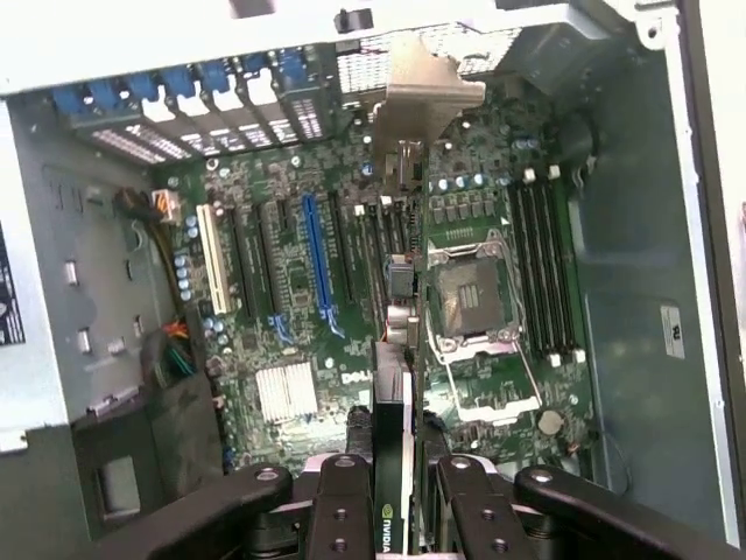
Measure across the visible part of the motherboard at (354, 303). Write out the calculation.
Physical size ≈ 30.5 cm
Edge pixels: (202, 331), (572, 264)
Apparent size = √((572 − 202)² + (331 − 264)²) = 376 px
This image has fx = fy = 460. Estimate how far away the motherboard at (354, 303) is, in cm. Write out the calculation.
Depth = focal length × physical size / apparent size = 460 × 30.5 / 376 = 37.3 cm
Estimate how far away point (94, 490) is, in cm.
23.6
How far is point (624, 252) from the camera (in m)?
0.303
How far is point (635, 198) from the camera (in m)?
0.277
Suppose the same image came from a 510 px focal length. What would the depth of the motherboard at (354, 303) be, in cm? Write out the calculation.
Depth = focal length × physical size / apparent size = 510 × 30.5 / 376 = 41.4 cm
